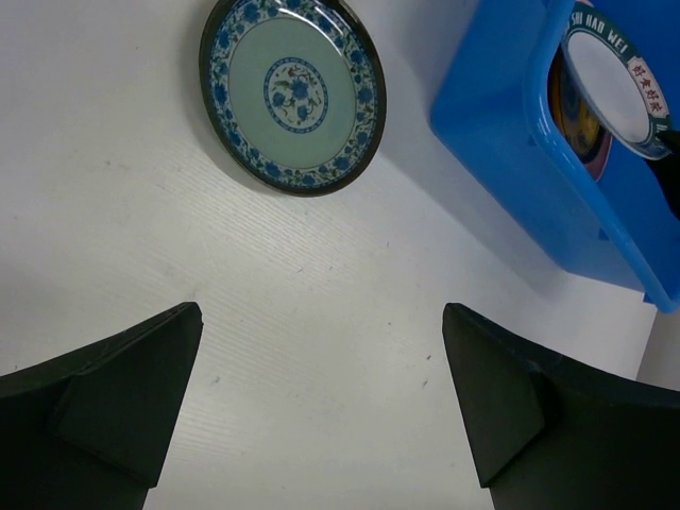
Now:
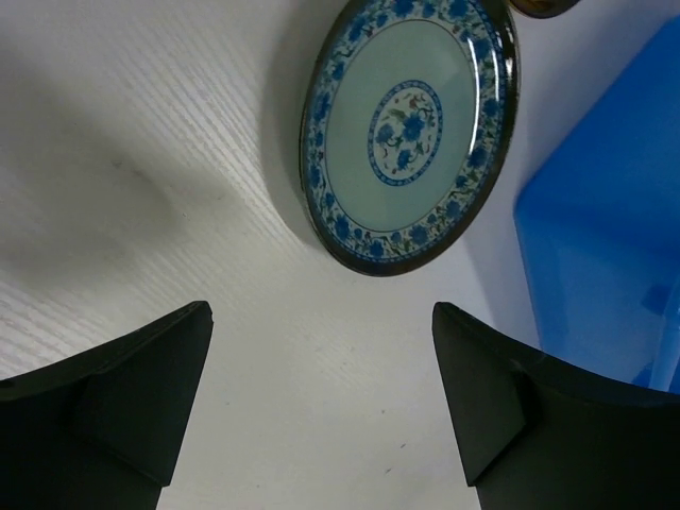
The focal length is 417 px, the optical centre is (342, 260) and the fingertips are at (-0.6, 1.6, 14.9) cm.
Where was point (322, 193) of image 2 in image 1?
[246, 149]
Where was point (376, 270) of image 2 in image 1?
[311, 192]
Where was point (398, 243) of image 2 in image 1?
[326, 173]
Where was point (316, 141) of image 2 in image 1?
[226, 116]
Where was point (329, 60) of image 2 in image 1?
[212, 63]
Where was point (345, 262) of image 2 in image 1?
[282, 190]
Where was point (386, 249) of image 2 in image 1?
[316, 178]
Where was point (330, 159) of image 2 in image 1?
[243, 126]
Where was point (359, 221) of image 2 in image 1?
[286, 164]
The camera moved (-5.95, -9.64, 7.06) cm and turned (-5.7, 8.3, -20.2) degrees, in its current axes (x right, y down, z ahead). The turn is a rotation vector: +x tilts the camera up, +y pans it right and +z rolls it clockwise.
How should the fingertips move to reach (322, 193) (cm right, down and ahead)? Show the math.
Same point in image 1: (246, 149)
Lens distortion: small
Corrected for the turn = (246, 149) rotated by (5.7, -8.3, 20.2) degrees = (232, 59)
Shift in y = 59 - 193 = -134 px
Pixels from centre = 59 - 260 = -201 px
Depth = (focal length × move down - pixels from centre × move ahead) / shift = (417 × (-9.64) - (-201) × 7.06) / (-134) = (-4019.88 - (-1419.06)) / (-134) = -2600.82 / (-134) = 19.4 cm
Right of the camera = (x - centre x) × depth / focal length = (322 - 342) × 19.4 / 417 = -0.9 cm
Down from the camera = (y - centre y) × depth / focal length = (193 - 260) × 19.4 / 417 = -3.1 cm
Offset = (right, down, depth) - fingertips = (-0.9, -3.1, 19.4) - (-0.6, 1.6, 14.9) = (-0.3, -4.7, 4.5) cm
Between the fingers? no
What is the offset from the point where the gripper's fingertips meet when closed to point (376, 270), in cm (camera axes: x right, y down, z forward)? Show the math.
Same point in image 1: (311, 192)
Lens distortion: small
Corrected for the turn = (311, 192) rotated by (5.7, -8.3, 20.2) degrees = (283, 130)
Shift in y = 130 - 270 = -140 px
Pixels from centre = 130 - 260 = -130 px
Depth = (focal length × move down - pixels from centre × move ahead) / shift = (417 × (-9.64) - (-130) × 7.06) / (-140) = (-4019.88 - (-917.8)) / (-140) = -3102.08 / (-140) = 22.2 cm
Right of the camera = (x - centre x) × depth / focal length = (376 - 342) × 22.2 / 417 = 1.8 cm
Down from the camera = (y - centre y) × depth / focal length = (270 - 260) × 22.2 / 417 = 0.5 cm
Offset = (right, down, depth) - fingertips = (1.8, 0.5, 22.2) - (-0.6, 1.6, 14.9) = (2.4, -1.1, 7.3) cm
Between the fingers? no
